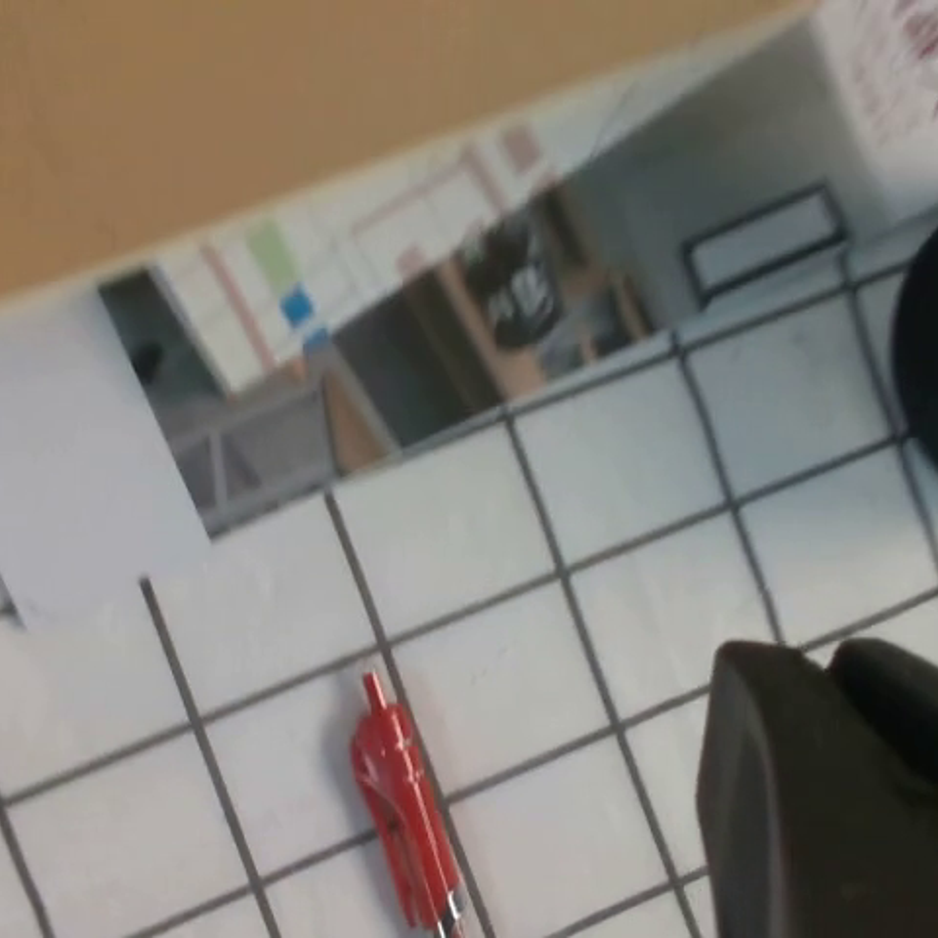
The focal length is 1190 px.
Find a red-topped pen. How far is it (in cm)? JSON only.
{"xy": [385, 757], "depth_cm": 27.5}
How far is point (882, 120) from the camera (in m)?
0.295
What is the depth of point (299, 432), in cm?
27.8
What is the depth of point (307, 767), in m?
0.280
